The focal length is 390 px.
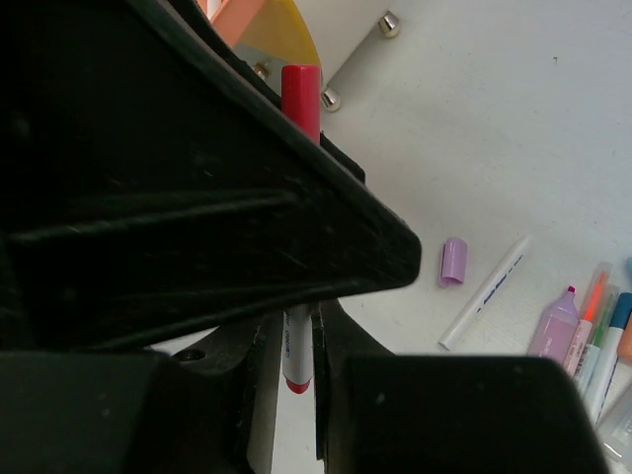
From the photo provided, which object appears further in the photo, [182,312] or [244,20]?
[244,20]

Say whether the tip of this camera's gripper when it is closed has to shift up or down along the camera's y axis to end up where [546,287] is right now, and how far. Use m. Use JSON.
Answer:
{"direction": "down", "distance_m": 0.022}

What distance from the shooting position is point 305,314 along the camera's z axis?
0.452 feet

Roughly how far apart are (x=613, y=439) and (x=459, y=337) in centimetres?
12.2

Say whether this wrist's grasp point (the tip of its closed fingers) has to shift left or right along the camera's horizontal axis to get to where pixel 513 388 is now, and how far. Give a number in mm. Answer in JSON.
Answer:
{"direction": "right", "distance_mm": 23}

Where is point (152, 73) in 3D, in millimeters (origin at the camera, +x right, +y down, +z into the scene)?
(-28, -29, 65)

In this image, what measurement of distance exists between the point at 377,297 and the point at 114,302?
322 millimetres

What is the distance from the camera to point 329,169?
0.253ft

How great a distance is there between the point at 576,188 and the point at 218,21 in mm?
340

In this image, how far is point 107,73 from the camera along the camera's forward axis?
0.208ft

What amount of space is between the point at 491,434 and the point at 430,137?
428 millimetres

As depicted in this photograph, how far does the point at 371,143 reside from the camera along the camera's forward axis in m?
0.447

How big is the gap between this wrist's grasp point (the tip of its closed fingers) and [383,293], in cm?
24.2

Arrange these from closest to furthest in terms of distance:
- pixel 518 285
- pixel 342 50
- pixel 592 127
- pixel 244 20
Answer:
1. pixel 244 20
2. pixel 518 285
3. pixel 592 127
4. pixel 342 50

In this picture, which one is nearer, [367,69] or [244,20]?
[244,20]

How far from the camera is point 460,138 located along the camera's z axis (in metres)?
0.409

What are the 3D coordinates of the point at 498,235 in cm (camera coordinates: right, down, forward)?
(16.9, -0.7, 35.8)

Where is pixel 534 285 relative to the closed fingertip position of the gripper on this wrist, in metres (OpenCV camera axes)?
(0.195, 0.021, 0.183)

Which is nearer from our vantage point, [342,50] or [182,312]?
[182,312]

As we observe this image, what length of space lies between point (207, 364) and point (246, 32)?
43.1 cm

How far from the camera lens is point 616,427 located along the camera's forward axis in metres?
0.274

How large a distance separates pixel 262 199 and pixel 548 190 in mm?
363

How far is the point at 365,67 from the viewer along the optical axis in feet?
1.621

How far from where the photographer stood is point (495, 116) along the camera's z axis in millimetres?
404

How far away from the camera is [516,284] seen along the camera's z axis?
33.7 centimetres

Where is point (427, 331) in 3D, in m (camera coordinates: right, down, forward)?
(0.101, 0.080, 0.350)

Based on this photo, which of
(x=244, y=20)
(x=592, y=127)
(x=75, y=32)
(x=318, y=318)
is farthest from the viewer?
(x=592, y=127)
